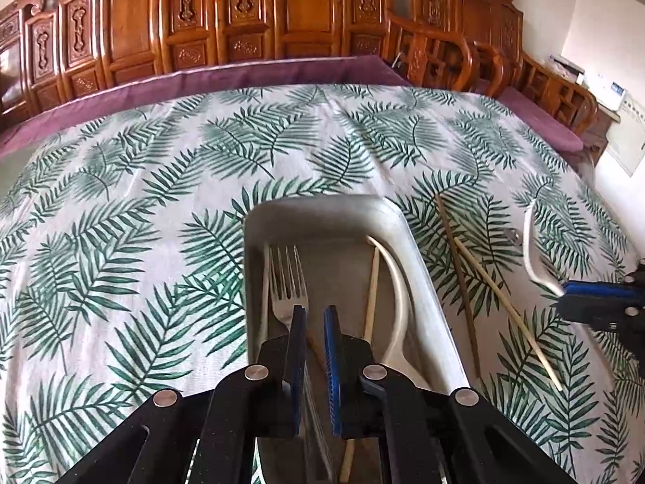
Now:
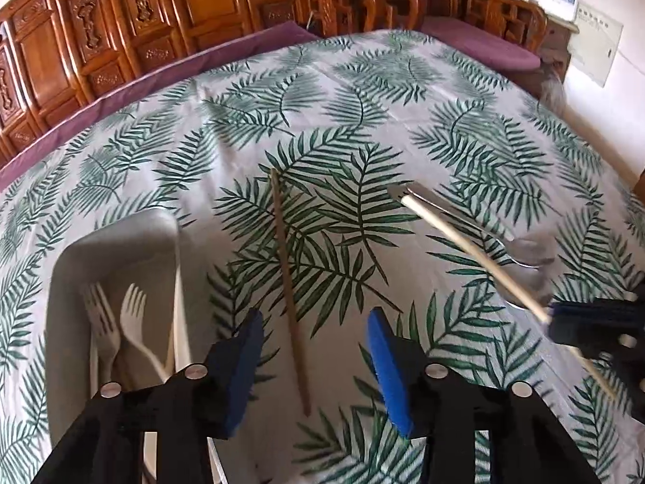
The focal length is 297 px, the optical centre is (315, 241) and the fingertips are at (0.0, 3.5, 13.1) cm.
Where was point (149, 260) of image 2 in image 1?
[328, 240]
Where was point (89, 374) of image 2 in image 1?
[257, 335]
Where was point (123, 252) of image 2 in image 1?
[313, 225]
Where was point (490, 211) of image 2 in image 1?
[561, 262]
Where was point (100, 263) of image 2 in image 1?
[284, 229]
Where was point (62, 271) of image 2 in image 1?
[250, 224]
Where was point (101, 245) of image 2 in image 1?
[295, 212]
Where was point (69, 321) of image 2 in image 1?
[247, 277]
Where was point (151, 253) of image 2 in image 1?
[337, 234]
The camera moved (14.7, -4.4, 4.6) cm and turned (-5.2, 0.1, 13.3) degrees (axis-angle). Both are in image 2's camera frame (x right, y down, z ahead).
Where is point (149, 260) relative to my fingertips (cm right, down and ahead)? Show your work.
In image 1: (328, 240)
Lens distortion: too large to triangulate
Depth by eye ≈ 21.5 cm
Right of the camera ≈ -13.6 cm
Down from the camera ≈ 1.5 cm
From the fingertips = (right, down, depth) - fingertips = (-13.6, 1.5, 21.5) - (0.0, 3.5, 13.1) = (-13.6, -2.0, 8.4) cm
Would closing now pinch that exact spot? no
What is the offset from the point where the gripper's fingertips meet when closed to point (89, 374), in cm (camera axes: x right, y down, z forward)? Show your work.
In image 1: (257, 335)
Lens distortion: too large to triangulate
Depth by eye ≈ 15.9 cm
Right of the camera ≈ -17.1 cm
Down from the camera ≈ 10.1 cm
From the fingertips = (right, down, depth) - fingertips = (-17.1, 10.1, 15.9) - (0.0, 3.5, 13.1) = (-17.1, 6.6, 2.8) cm
Would closing now pinch that exact spot? no
